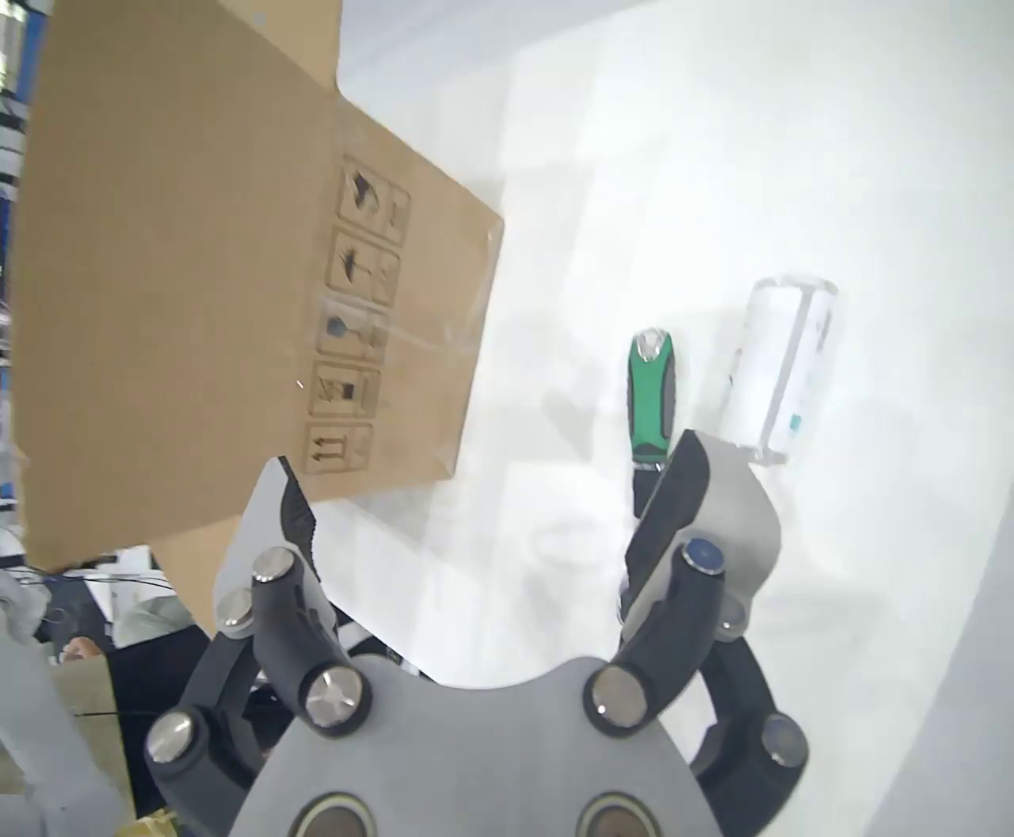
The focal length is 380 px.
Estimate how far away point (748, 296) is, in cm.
23.3
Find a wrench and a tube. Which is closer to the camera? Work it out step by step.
Wrench: pixel (649, 397), depth ~ 24.7 cm
Tube: pixel (779, 367), depth ~ 19.9 cm
Comparison: 19.9 < 24.7
Closer to the camera: tube
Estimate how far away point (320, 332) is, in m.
0.235
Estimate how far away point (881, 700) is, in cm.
19.3
